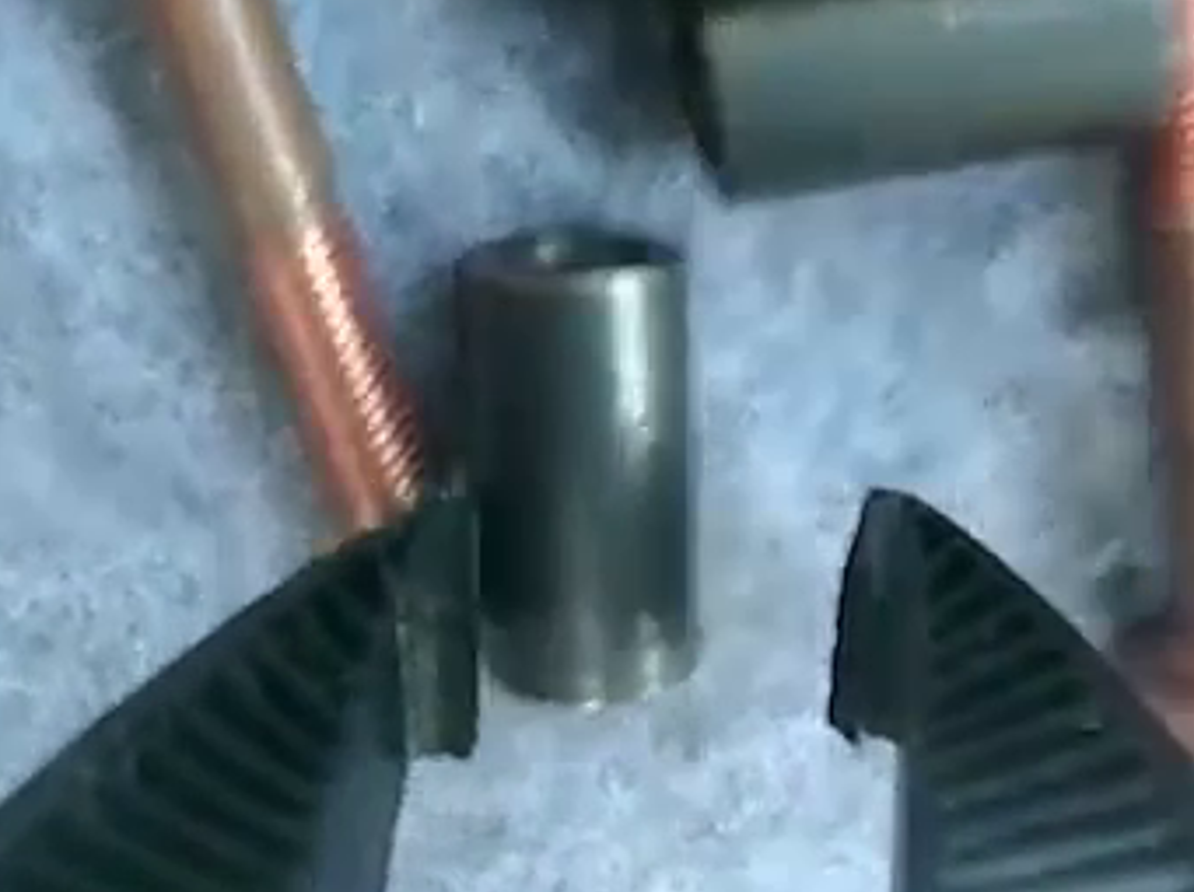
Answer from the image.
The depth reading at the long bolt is 0.110 m.
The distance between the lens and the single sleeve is 0.117 m.
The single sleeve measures 0.020 m across.
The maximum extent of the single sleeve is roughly 0.036 m.
